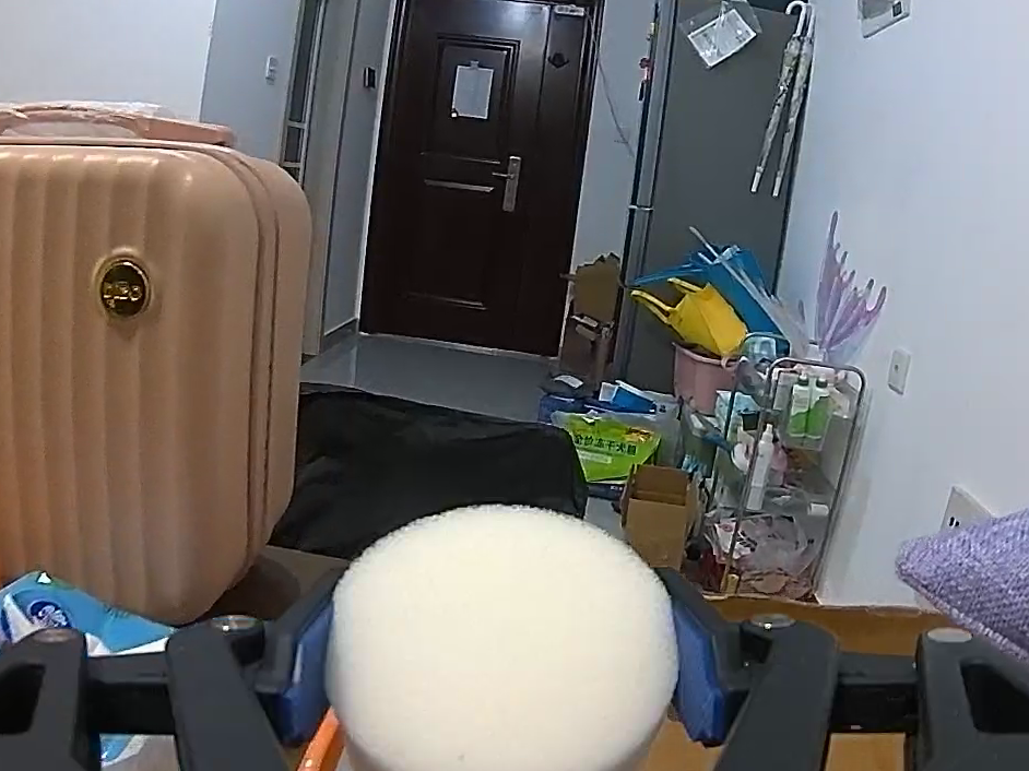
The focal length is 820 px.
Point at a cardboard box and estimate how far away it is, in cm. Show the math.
Position in the image: (659, 493)
Opposite edges: (622, 511), (693, 521)
Size in pixels = sqrt((693 - 622)**2 + (521 - 511)**2) = 72 px
Real size ~ 18.2 cm
Depth = focal length * real size / size in pixels = 820 * 18.2 / 72 = 207.3 cm
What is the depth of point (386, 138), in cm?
451.6
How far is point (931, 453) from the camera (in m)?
1.455
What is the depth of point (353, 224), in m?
4.386
